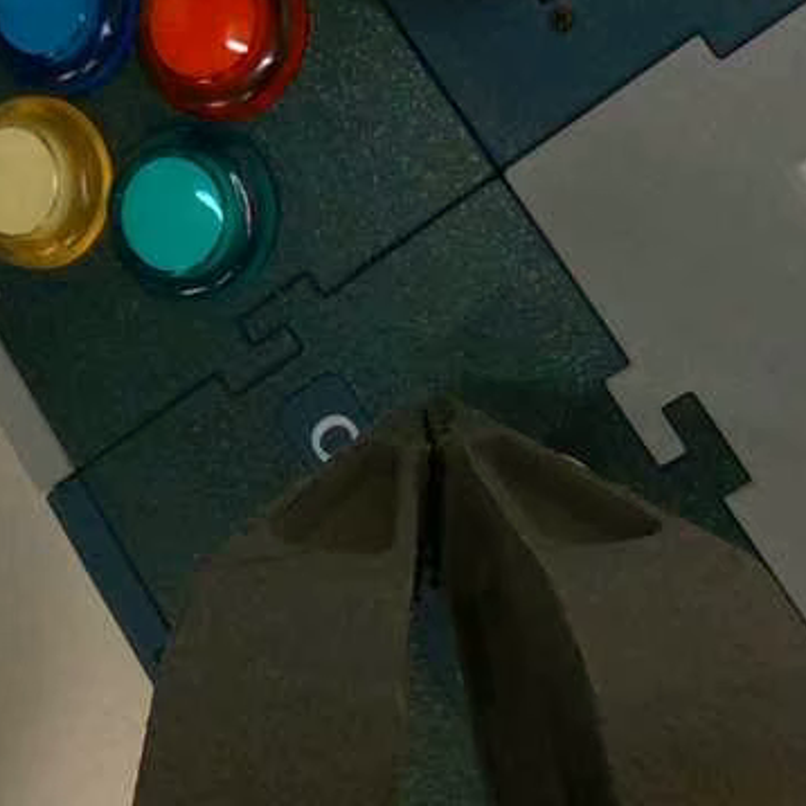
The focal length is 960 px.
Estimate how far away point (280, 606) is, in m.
0.076
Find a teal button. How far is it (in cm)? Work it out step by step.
Position in the image: (178, 215)
Endpoints: (124, 190), (224, 240)
Size in pixels = sqrt((224 - 124)**2 + (240 - 190)**2) = 112 px
Physical size ~ 2.1 cm
Depth = focal length * physical size / size in pixels = 960 * 2.1 / 112 = 18.0 cm
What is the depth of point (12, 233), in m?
0.179
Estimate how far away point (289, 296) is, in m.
0.171
